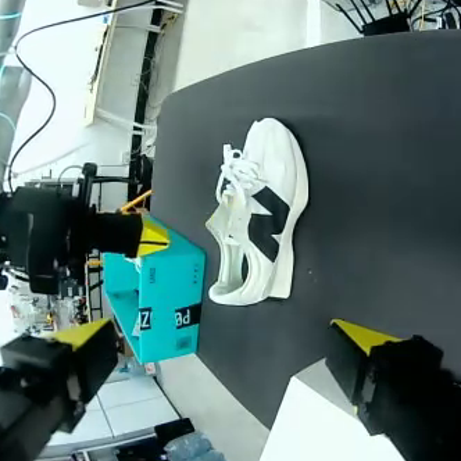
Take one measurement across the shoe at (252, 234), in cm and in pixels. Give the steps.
Actual span ≈ 28.0 cm
Opposite edges: (239, 304), (274, 120)
Apparent span = √((274 - 239)² + (304 - 120)²) = 187 px
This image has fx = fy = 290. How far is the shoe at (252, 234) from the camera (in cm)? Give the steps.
Distance from the camera = focal length × actual span / apparent span = 290 × 28.0 / 187 = 43.4 cm
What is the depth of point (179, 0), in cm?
260.2
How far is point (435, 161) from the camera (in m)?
0.254
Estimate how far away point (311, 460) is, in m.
0.222
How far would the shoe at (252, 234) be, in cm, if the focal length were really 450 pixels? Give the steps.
Distance from the camera = focal length × actual span / apparent span = 450 × 28.0 / 187 = 67.4 cm
